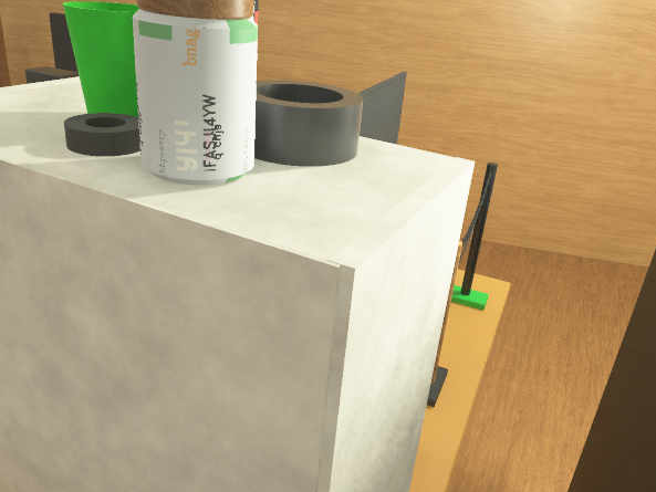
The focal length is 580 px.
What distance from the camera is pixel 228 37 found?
0.380 metres

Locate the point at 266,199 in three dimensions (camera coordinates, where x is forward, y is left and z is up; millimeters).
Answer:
(408, 43, 32)

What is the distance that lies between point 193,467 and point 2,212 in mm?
245

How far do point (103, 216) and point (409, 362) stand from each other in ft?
0.927

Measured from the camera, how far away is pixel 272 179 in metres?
0.445

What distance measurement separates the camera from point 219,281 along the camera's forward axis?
37.3 cm

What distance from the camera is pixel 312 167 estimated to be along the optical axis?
1.573ft

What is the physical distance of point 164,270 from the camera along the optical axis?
39.4 centimetres

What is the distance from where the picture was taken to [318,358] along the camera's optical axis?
35.8 centimetres

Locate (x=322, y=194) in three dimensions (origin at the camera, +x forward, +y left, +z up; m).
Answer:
(0.427, 0.004, 0.038)

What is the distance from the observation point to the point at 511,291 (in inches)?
110.65

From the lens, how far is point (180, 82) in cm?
38.4

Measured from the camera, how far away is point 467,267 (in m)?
1.210

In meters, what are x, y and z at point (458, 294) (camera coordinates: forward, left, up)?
(1.236, -0.278, -0.103)
